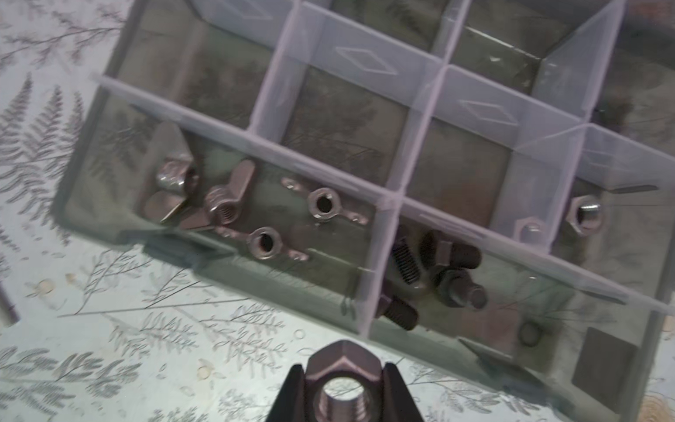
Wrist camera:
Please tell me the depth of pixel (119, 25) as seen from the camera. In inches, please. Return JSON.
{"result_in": 7.6}
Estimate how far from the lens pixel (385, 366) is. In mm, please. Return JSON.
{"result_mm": 82}
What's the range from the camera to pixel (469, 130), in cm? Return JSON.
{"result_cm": 19.0}
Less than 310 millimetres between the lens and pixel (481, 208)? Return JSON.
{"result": true}
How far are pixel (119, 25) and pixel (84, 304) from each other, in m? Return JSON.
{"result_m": 0.166}
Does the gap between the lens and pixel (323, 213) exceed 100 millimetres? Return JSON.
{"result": true}
